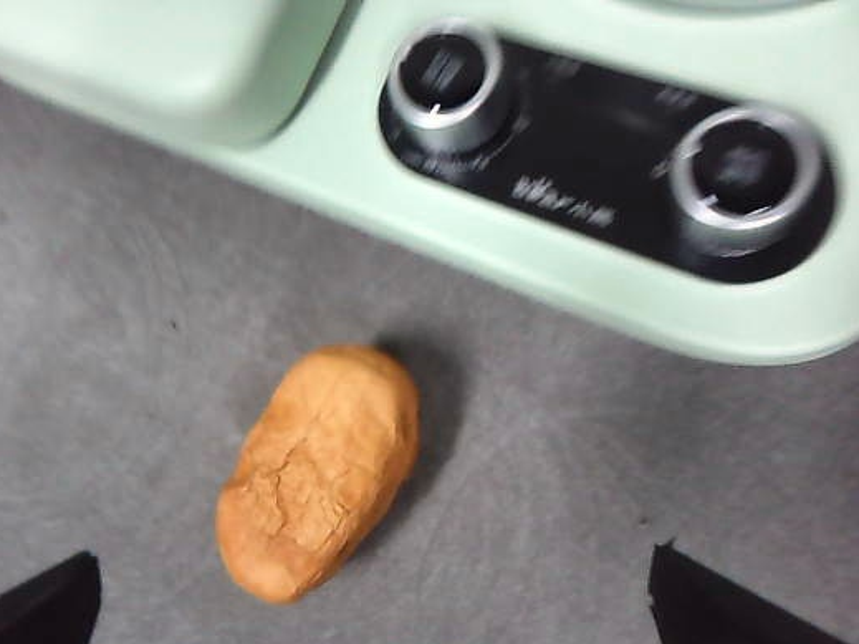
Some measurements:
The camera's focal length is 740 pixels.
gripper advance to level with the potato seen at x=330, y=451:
114 millimeters
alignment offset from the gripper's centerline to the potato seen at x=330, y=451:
15 millimeters left and 32 millimeters down
